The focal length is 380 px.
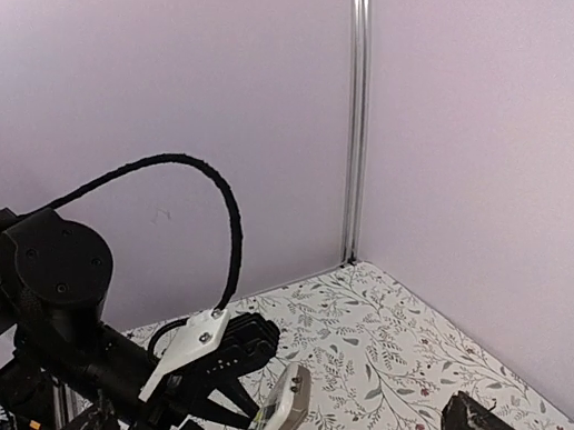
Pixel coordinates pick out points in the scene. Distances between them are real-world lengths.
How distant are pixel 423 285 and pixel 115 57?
749 millimetres

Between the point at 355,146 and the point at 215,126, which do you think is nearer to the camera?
the point at 215,126

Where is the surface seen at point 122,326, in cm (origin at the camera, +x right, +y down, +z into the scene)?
(-35.6, 24.0, 74.7)

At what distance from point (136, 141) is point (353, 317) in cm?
53.7

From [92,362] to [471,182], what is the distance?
634mm

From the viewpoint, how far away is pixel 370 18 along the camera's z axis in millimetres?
738

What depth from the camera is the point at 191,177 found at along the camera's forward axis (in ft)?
2.336

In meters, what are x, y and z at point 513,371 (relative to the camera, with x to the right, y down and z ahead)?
(0.425, 0.287, 0.580)

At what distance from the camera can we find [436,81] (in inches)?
25.17

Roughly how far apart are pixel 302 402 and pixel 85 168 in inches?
22.40

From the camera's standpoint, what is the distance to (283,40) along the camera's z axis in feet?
2.279

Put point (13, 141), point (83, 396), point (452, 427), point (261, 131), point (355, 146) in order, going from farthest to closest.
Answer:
point (355, 146) → point (261, 131) → point (13, 141) → point (83, 396) → point (452, 427)

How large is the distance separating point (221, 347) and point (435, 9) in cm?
67.3

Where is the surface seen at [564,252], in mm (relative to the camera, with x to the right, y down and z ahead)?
(430, 54, 477)

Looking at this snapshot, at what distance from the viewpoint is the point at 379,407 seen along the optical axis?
0.536 meters

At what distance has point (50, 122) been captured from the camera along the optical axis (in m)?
0.542

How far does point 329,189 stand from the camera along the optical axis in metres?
0.890

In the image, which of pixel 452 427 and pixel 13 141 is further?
pixel 13 141

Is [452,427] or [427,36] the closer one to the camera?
[452,427]

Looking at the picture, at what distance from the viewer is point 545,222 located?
50.3cm

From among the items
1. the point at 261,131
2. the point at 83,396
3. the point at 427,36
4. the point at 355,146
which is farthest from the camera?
the point at 355,146

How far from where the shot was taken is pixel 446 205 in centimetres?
68.6

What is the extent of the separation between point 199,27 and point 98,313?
1.884 feet
